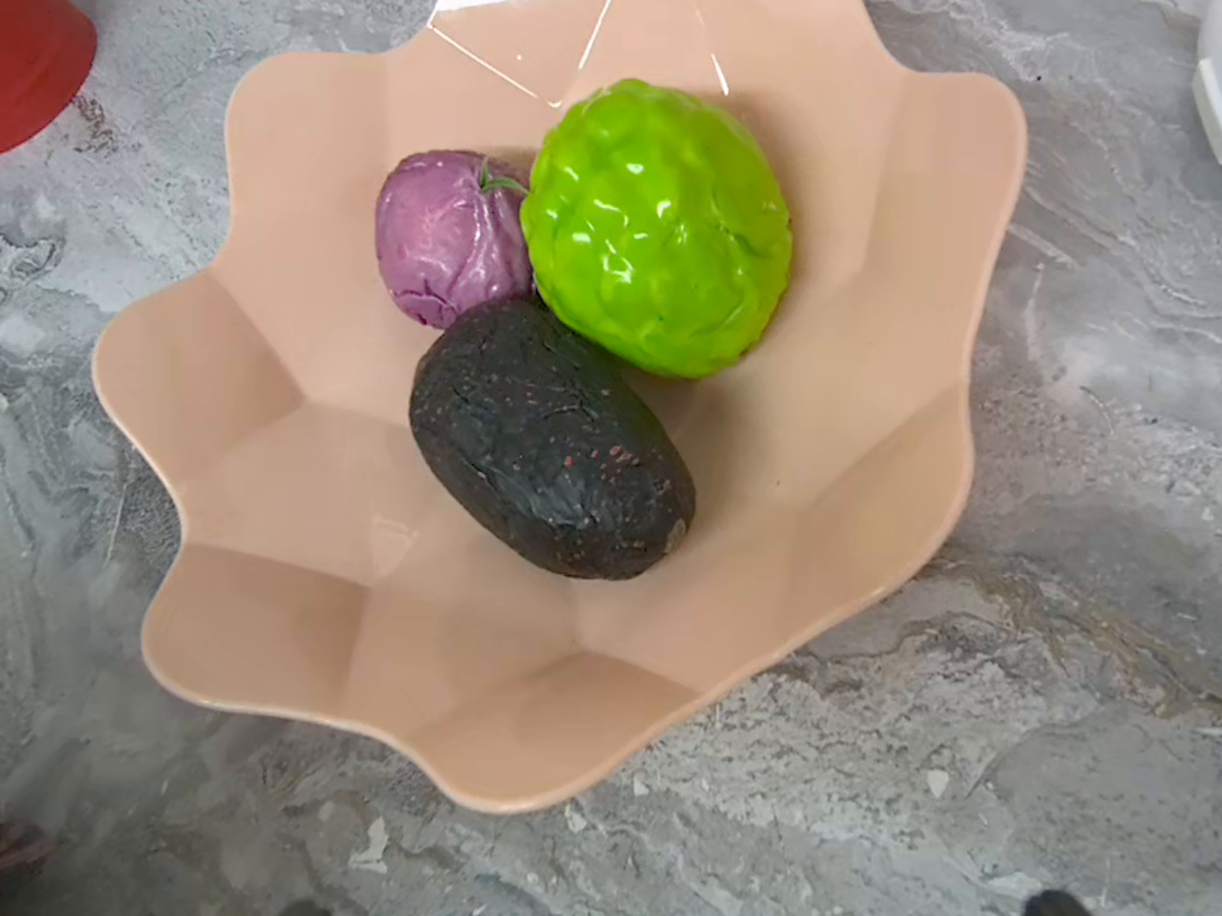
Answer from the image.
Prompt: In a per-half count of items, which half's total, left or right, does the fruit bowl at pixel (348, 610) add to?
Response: left

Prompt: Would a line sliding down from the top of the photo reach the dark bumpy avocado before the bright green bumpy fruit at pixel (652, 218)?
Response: no

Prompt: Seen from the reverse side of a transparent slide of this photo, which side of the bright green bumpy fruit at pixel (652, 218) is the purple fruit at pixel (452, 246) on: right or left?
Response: right

